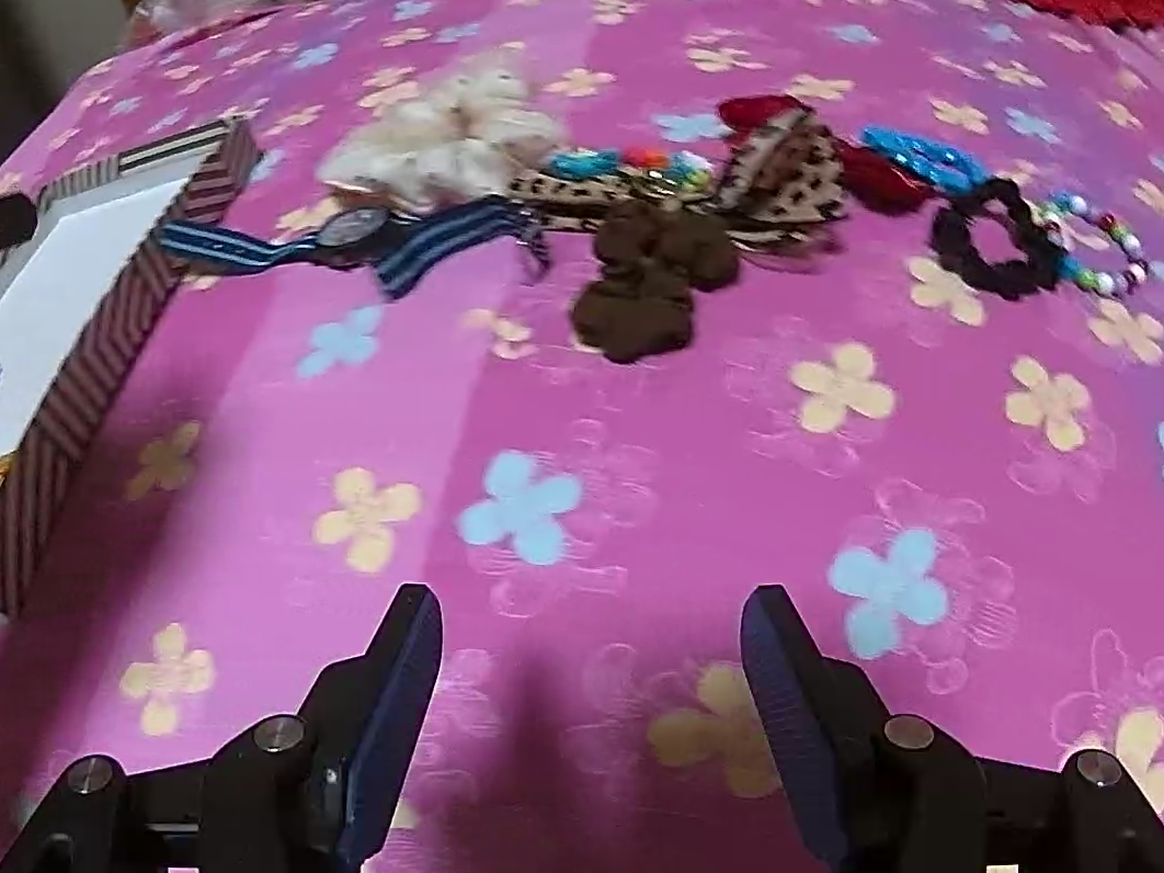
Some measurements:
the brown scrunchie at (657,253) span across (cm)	4.4
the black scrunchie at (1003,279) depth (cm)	23.4
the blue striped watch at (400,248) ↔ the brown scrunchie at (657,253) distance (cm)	11.0
